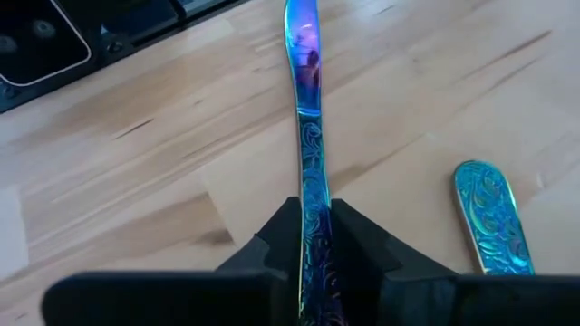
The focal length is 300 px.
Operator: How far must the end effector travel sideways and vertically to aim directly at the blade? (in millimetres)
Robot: Move 2 mm to the left and 62 mm up to align with the blade.
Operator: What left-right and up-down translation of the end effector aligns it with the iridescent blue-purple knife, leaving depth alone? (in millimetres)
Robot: The offset is 2 mm to the left and 30 mm up.
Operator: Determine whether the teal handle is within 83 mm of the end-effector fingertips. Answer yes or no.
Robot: yes
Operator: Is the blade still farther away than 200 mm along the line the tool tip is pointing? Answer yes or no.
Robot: no
